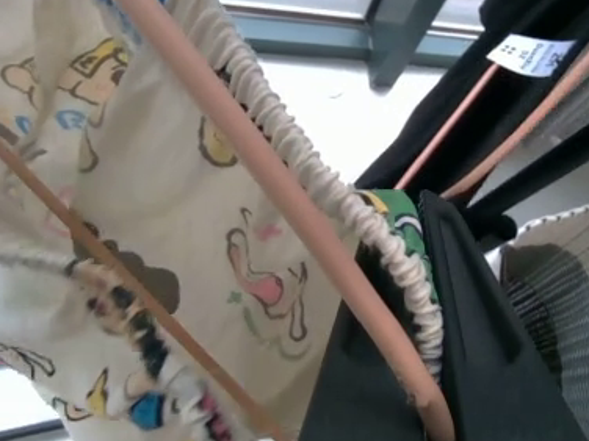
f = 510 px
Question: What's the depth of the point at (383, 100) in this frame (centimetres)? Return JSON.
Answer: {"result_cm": 146.8}

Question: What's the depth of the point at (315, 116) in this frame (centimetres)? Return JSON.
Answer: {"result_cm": 142.8}

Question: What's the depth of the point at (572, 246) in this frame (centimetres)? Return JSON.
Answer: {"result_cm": 95.7}

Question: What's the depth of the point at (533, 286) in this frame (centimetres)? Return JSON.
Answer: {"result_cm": 110.2}

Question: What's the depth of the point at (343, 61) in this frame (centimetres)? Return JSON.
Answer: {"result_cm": 150.8}

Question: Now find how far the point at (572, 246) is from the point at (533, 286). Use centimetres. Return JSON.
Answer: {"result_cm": 17.7}

